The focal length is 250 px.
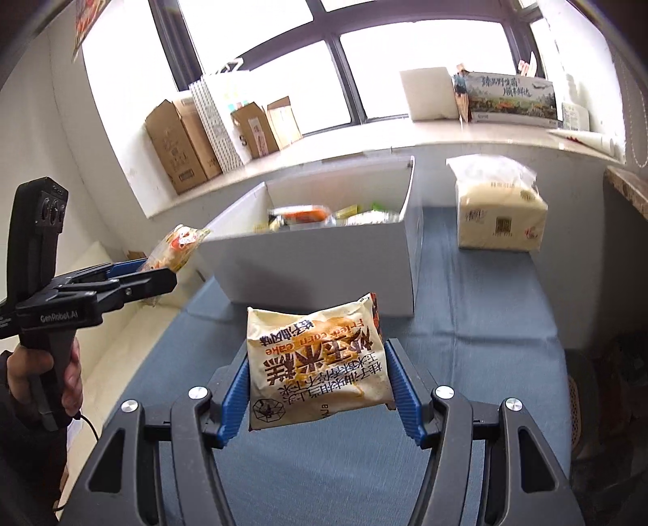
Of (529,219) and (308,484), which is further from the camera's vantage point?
(529,219)

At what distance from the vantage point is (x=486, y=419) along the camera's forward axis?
5.9 cm

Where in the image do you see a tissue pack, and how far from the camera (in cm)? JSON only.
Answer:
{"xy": [498, 206], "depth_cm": 25.0}

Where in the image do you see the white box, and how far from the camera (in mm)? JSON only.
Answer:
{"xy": [324, 267], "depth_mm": 259}

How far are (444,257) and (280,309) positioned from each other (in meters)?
0.24

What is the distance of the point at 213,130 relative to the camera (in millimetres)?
730

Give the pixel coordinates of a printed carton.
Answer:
(510, 97)

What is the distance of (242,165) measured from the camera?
0.81 meters

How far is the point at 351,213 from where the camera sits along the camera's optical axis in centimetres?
33.5

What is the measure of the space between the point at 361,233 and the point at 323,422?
17.3 centimetres

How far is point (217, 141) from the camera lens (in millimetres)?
760

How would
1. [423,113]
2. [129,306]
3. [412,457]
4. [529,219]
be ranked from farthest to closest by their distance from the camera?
[129,306] → [423,113] → [529,219] → [412,457]

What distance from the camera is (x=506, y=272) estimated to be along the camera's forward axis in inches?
10.03

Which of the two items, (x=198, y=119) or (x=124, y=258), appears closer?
(x=198, y=119)

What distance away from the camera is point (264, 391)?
91 mm

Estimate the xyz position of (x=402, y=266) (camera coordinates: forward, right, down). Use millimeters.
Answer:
(220, 76, -12)

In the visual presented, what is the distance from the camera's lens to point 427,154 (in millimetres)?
367

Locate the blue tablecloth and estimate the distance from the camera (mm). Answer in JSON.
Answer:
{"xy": [486, 324], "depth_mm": 216}

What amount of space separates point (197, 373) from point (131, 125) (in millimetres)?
1021

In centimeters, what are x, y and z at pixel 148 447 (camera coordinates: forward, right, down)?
(5.1, -5.4, 5.3)

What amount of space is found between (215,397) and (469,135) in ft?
1.76
